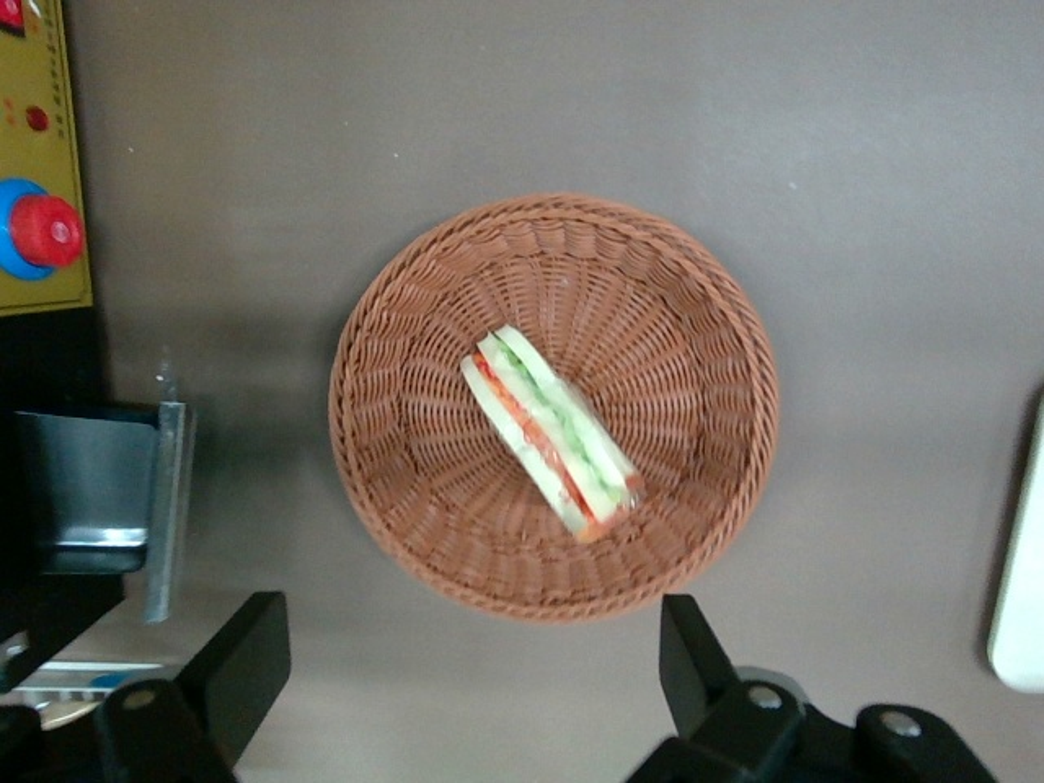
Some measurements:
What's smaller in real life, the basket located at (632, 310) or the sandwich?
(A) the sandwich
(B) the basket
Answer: (A)
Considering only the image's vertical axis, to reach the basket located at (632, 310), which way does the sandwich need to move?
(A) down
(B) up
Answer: (B)
